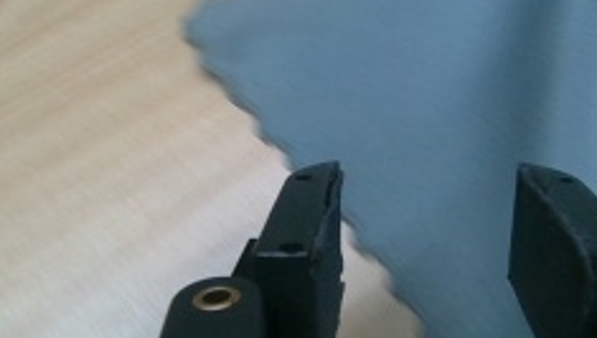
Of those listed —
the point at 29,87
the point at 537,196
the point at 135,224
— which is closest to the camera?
the point at 537,196

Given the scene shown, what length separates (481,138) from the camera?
14.5 cm

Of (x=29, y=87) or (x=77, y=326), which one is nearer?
(x=77, y=326)

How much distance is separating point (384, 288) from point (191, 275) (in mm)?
46

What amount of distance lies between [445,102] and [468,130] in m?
0.011

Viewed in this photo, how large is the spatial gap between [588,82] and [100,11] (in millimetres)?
146

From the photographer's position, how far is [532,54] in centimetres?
15.6

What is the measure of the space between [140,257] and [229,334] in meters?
0.080

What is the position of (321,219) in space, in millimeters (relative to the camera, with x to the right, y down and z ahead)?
(4, 7, 81)

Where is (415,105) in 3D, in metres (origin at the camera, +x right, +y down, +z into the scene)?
(0.033, -0.018, 0.151)

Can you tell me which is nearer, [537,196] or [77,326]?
[537,196]

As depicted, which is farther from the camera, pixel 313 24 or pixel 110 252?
pixel 313 24

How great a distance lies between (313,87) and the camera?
0.157 metres

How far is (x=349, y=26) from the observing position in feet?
0.546

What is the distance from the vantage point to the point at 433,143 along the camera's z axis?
146 millimetres

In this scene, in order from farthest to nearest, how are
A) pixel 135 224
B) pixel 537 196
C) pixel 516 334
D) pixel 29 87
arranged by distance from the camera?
pixel 29 87 → pixel 135 224 → pixel 516 334 → pixel 537 196

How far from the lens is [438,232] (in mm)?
134

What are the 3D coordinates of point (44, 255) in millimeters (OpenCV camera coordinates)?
(-60, 21, 140)

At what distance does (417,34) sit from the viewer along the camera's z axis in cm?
16.3

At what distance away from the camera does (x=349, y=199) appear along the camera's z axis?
140 mm

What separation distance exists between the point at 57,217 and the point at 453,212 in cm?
9.8

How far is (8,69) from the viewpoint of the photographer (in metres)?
0.167
